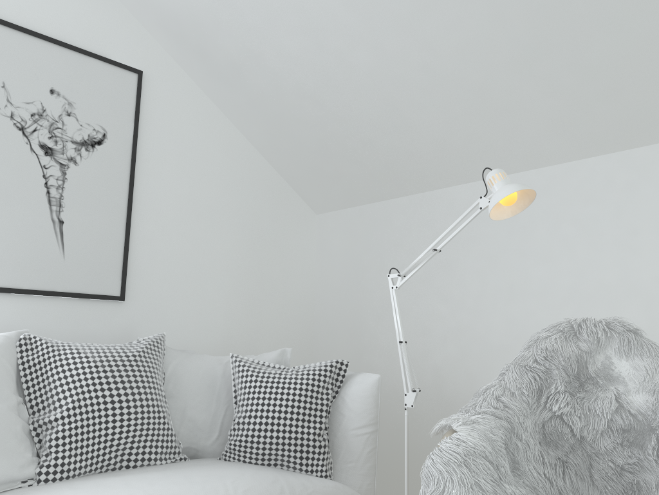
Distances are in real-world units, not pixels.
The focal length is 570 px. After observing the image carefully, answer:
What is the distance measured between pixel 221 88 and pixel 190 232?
73cm

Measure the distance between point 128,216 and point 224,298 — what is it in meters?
0.63

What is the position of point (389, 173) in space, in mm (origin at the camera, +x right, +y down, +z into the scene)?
(299, -366, 2836)

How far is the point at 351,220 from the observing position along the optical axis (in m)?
3.18

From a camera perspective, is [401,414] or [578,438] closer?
[578,438]

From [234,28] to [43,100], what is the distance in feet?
2.79

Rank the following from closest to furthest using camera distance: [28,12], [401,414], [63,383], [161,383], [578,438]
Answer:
[578,438] < [63,383] < [161,383] < [28,12] < [401,414]

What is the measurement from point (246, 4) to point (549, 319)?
70.3 inches

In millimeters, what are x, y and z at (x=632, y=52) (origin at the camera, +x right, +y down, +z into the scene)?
(997, -639, 1874)

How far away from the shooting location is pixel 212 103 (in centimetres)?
294

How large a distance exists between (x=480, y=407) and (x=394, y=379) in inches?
52.3

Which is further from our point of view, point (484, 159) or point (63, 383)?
point (484, 159)

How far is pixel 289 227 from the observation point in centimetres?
323

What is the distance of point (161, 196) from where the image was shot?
2.68 metres

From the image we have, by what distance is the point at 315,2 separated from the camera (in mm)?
2212

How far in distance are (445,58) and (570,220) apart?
818 mm

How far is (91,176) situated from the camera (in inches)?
96.5

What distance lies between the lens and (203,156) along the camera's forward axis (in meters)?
2.87

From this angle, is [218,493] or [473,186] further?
[473,186]

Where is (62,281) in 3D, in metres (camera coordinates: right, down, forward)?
(-1.08, 0.14, 2.32)

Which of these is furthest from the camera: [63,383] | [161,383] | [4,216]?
[4,216]

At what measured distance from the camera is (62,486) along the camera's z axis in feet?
5.24

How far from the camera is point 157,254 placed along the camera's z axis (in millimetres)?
2638
